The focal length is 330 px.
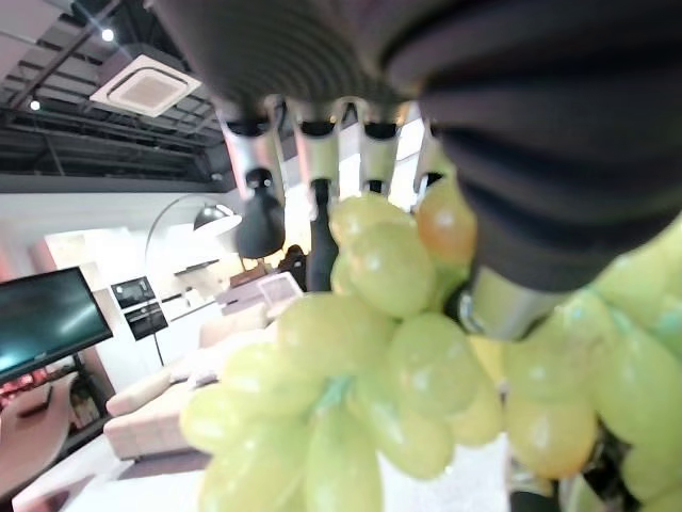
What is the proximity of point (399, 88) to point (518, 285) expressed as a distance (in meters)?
0.043

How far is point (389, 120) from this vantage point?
109mm

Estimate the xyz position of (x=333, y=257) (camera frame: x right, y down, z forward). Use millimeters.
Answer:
(-6, -8, 140)

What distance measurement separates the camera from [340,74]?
65 mm

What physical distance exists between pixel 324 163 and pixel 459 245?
6.9 centimetres

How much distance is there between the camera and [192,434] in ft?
0.368

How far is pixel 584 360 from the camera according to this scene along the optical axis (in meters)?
0.098

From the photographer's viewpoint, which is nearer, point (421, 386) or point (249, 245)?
point (421, 386)

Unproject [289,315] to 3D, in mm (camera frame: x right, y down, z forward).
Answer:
(-18, 12, 102)

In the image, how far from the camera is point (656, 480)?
0.083 m

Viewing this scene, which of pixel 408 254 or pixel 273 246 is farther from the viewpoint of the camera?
pixel 273 246

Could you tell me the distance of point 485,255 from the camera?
0.212 ft

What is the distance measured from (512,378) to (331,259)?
0.079 meters

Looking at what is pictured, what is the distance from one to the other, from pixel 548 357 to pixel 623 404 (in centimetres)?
2.4

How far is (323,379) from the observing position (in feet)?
0.347

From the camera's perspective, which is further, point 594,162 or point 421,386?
point 421,386

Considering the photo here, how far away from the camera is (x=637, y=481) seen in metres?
0.084

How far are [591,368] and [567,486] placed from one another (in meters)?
0.040

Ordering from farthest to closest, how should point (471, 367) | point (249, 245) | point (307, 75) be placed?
1. point (249, 245)
2. point (471, 367)
3. point (307, 75)

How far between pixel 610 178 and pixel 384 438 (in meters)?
0.081

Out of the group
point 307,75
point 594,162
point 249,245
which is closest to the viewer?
point 594,162

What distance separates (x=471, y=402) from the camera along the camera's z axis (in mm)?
86

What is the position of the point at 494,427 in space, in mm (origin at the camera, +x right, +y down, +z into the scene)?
(46, 48, 104)
